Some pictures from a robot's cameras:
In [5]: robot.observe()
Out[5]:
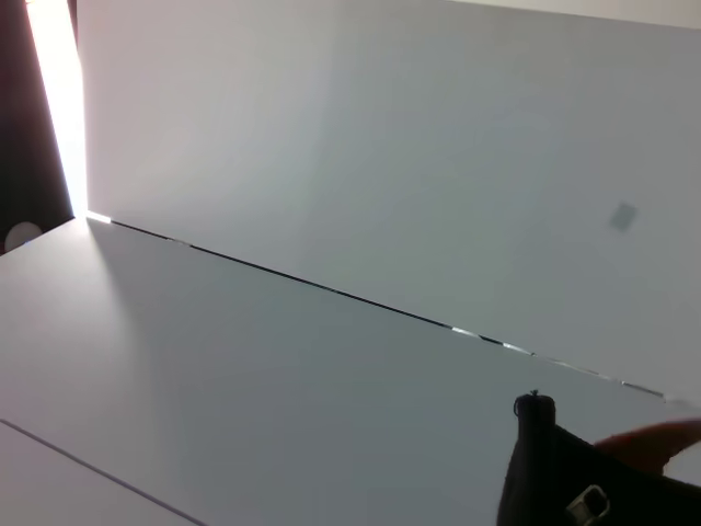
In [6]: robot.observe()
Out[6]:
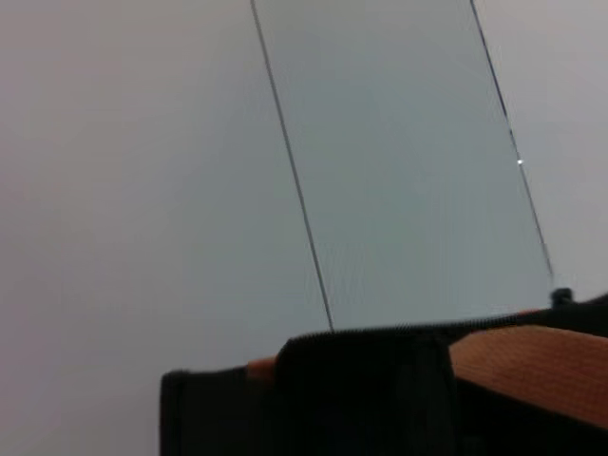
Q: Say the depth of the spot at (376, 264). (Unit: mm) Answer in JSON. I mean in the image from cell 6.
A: {"value_mm": 640}
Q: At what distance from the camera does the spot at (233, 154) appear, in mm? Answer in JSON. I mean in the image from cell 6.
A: {"value_mm": 583}
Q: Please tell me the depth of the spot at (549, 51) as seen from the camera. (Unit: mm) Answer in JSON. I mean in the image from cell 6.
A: {"value_mm": 748}
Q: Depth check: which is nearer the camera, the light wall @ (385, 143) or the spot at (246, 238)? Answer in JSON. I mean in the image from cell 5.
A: {"value": "light wall @ (385, 143)"}
